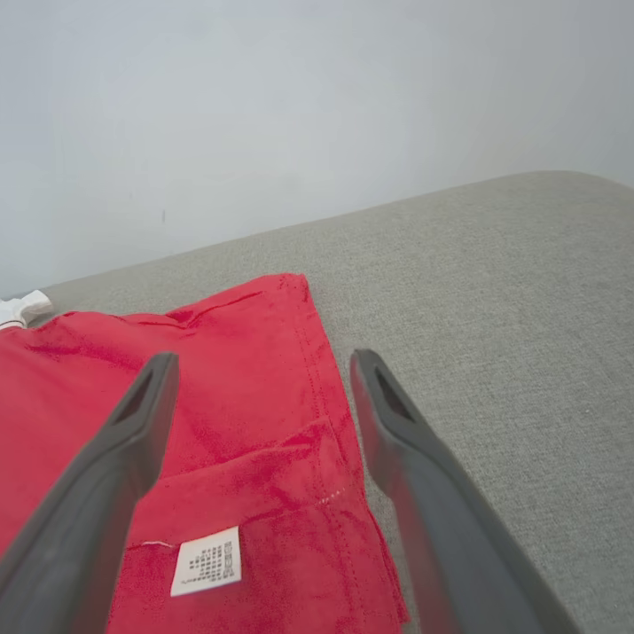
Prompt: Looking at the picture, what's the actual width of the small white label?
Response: 28 mm

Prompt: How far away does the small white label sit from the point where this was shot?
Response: 179 mm

